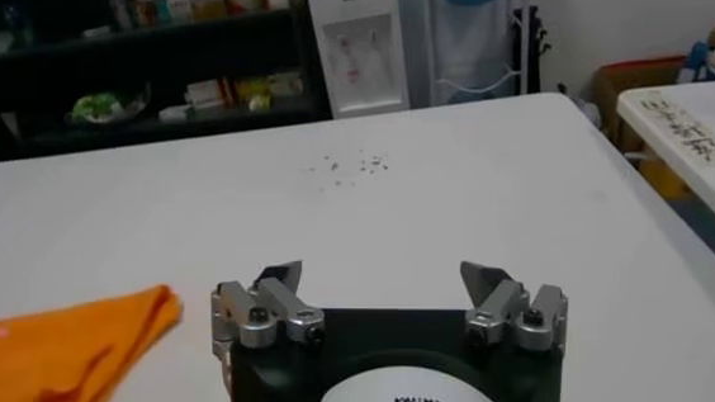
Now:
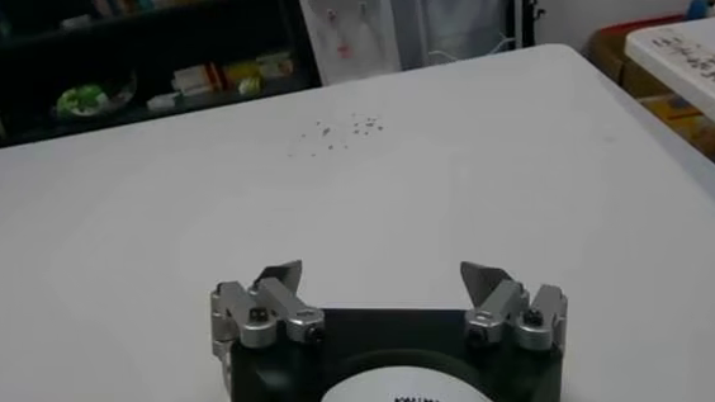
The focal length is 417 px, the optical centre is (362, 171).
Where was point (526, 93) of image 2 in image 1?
[524, 142]
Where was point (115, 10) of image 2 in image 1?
[135, 24]
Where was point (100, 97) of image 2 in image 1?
[114, 105]
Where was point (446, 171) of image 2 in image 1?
[445, 216]
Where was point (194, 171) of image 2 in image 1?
[208, 198]
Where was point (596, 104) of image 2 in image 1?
[588, 159]
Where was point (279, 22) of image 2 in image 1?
[292, 43]
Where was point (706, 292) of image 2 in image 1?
[671, 351]
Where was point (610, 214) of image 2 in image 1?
[591, 270]
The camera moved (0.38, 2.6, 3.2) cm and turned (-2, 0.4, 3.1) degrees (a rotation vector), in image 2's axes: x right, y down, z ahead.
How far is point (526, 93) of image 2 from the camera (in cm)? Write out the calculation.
Same point in image 1: (524, 142)
Lens distortion: small
Corrected for the turn = (524, 142) rotated by (2, -0.4, -3.1) degrees = (519, 119)
Parallax in y = 119 − 93 = 26 px
Pixels from centre = 119 − 171 = -52 px
Depth = (focal length × move down − pixels from centre × move ahead) ÷ parallax = (417 × 2.6 − (-52) × 3.2) ÷ 26 = (1084.2 − (-166.4)) ÷ 26 = 1250.6 ÷ 26 = 48.1 cm
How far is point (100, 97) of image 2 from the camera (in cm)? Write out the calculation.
Same point in image 1: (114, 105)
Lens distortion: small
Corrected for the turn = (114, 105) rotated by (2, -0.4, -3.1) degrees = (105, 103)
Parallax in y = 103 − 97 = 6 px, too small to triangulate
Estimated depth ≈ 168.5 cm
